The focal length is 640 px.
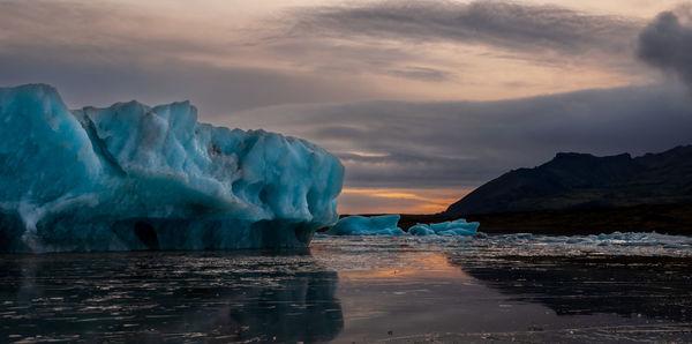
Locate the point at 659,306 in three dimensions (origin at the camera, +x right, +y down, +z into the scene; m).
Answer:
(3.86, 1.66, 7.91)

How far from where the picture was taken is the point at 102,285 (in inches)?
383

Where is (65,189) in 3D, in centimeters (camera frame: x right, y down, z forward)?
(-801, 51, 1827)

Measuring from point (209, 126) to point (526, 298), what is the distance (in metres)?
16.1

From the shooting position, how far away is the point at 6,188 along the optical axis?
17.8m

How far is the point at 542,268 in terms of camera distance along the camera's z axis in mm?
13945

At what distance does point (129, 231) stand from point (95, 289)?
11948 mm

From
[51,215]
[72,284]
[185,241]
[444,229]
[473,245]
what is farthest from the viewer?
[444,229]

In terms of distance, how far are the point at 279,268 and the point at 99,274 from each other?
3603 mm

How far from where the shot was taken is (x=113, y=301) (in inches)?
311

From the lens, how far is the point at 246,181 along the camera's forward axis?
21.8 meters

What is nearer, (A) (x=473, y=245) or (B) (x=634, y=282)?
(B) (x=634, y=282)

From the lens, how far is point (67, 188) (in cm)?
1823

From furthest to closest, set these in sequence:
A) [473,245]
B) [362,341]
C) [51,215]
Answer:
1. [473,245]
2. [51,215]
3. [362,341]

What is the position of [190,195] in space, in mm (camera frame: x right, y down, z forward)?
(-4726, 720, 19516)

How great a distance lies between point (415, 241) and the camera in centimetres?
3034

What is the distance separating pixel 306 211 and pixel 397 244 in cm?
596

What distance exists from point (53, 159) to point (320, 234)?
27.9 meters

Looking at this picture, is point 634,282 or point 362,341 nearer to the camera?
point 362,341

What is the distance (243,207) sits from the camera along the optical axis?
2053 cm

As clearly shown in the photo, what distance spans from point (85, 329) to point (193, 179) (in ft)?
44.5

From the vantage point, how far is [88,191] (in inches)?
719
